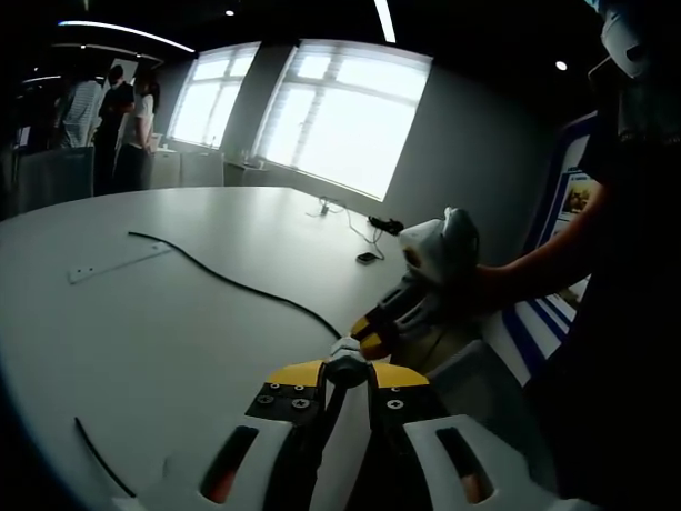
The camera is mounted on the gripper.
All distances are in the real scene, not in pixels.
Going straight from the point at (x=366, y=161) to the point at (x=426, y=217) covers 85 cm.
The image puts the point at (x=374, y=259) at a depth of 97 cm.
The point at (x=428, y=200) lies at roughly 210 cm from the camera.
